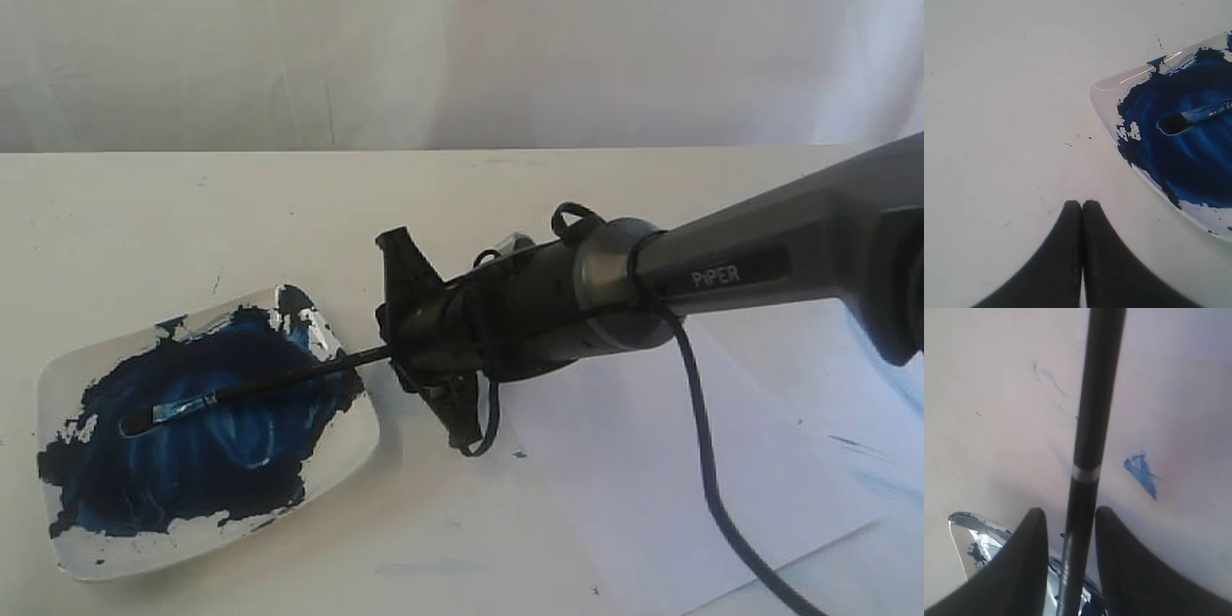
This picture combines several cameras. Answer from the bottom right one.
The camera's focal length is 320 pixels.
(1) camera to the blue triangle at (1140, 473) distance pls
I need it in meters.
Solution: 0.137 m
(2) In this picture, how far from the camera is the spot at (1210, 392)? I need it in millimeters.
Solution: 106 mm
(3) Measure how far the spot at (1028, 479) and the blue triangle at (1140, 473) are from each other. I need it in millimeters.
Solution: 84 mm
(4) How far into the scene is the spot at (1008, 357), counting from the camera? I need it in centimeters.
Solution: 17.0 cm
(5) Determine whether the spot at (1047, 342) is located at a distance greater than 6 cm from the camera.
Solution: yes
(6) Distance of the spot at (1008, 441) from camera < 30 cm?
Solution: yes
